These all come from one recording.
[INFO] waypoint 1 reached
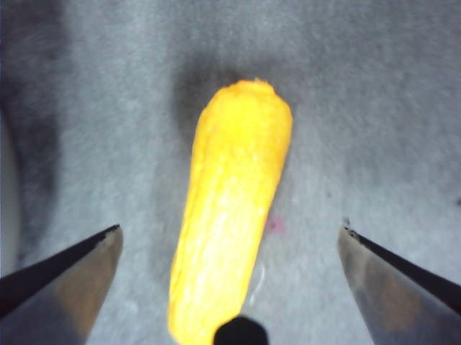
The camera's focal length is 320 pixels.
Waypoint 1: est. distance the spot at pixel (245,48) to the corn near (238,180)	6.9 centimetres
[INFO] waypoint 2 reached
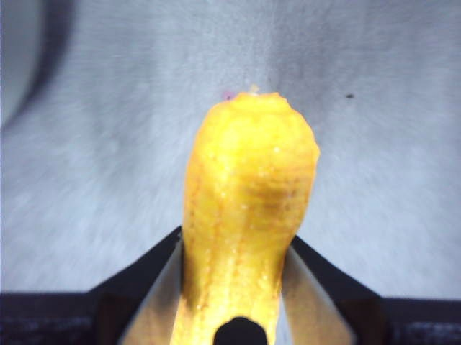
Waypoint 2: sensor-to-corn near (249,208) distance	10.2 centimetres
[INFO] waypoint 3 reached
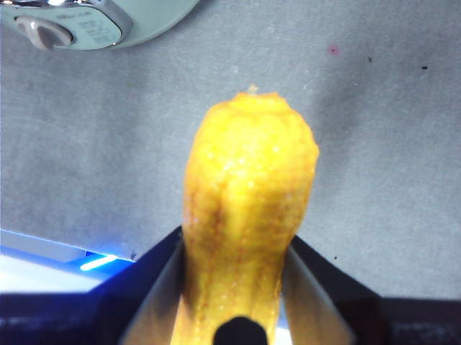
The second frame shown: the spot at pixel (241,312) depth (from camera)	11.5 centimetres
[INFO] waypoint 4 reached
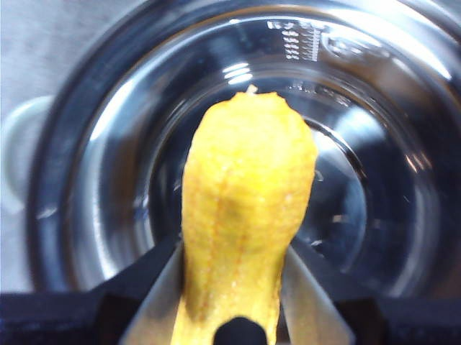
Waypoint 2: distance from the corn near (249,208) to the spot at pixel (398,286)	22.3 centimetres
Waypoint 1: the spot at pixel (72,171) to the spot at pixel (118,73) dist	6.3 centimetres
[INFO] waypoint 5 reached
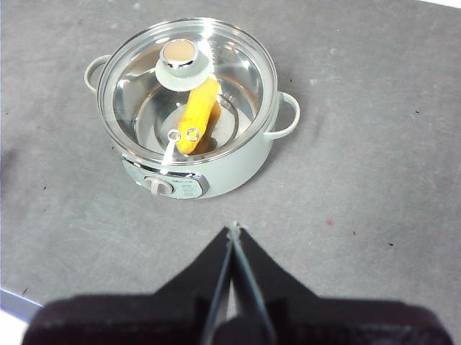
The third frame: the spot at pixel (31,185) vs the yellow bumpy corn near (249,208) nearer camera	The yellow bumpy corn near (249,208)
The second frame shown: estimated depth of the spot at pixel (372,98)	24.2 centimetres
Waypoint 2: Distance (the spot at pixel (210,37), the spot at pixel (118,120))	9.6 centimetres
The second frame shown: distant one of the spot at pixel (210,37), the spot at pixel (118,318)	The spot at pixel (210,37)
